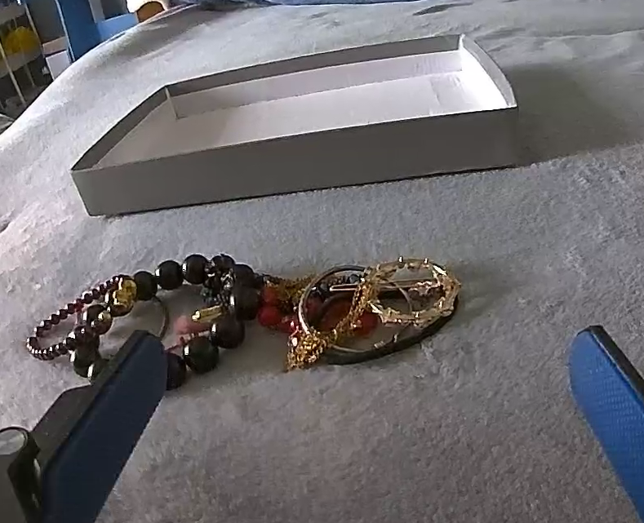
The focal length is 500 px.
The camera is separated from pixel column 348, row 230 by 25.8 centimetres.
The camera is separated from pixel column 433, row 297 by 20.2 centimetres.
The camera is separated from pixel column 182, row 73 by 64.4 centimetres.
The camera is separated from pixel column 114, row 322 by 23.2 centimetres.
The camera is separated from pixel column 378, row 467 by 14.6 centimetres.
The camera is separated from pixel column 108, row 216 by 33.0 centimetres.
